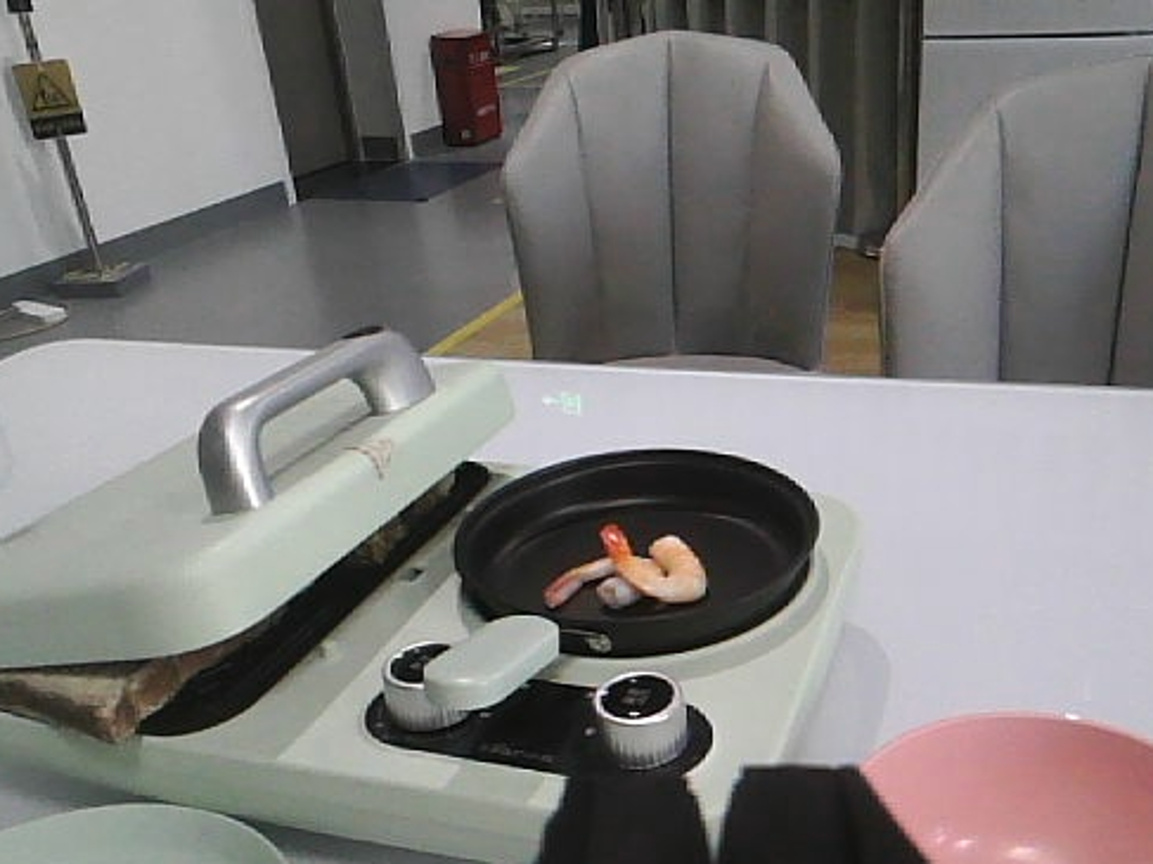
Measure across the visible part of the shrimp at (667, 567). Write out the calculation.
Actual size ≈ 4.2 cm
Edge pixels: (609, 556), (704, 575)
Size in the image = sqrt((704 - 609)^2 + (575 - 556)^2) = 97 px
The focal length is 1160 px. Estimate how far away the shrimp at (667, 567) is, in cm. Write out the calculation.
Distance = focal length * actual size / size in the image = 1160 * 4.2 / 97 = 50.2 cm
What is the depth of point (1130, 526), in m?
0.664
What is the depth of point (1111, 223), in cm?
123.9
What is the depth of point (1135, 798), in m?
0.405
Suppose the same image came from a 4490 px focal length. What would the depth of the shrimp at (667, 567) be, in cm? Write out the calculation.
Distance = focal length * actual size / size in the image = 4490 * 4.2 / 97 = 194.4 cm
